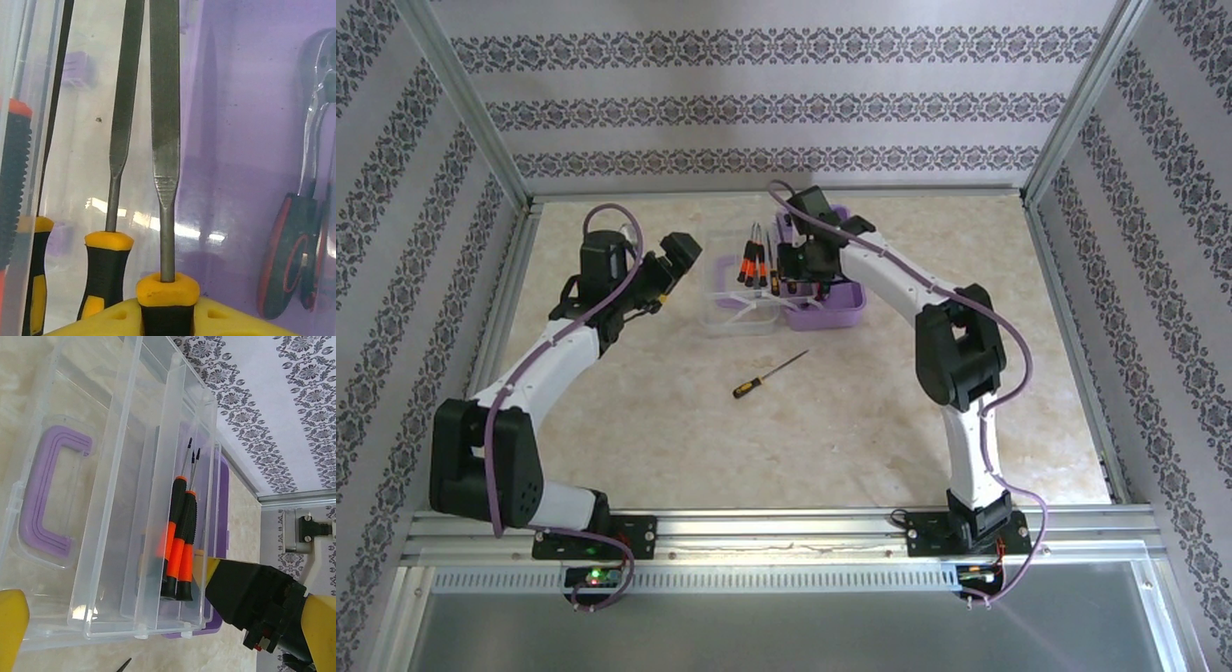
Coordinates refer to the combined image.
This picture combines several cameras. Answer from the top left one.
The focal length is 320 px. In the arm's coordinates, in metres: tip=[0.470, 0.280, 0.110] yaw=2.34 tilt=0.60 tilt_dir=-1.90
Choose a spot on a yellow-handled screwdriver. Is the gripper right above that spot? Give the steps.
Yellow-handled screwdriver: at (164, 184)
Spot straight below the gripper: (166, 315)
Error right in the picture ≈ 0.002 m
Error up in the picture ≈ 0.038 m
Picture right, in the arm's axes = (cos(yaw), sin(yaw)) = (cos(2.34), sin(2.34)) = (-0.696, 0.718)
Picture up, in the arm's axes = (-sin(yaw), cos(yaw)) = (-0.718, -0.696)
Move = error right × picture right + error up × picture up = 0.002 × (-0.696, 0.718) + 0.038 × (-0.718, -0.696) = (-0.029, -0.025) m
Goal = tip + move = (0.470, 0.280) + (-0.029, -0.025) = (0.441, 0.255) m
Distance to move = √((-0.029)² + (-0.025)²) = 0.038 m
Lined up (within 0.02 m)? 0.038 ≥ 0.02, so no
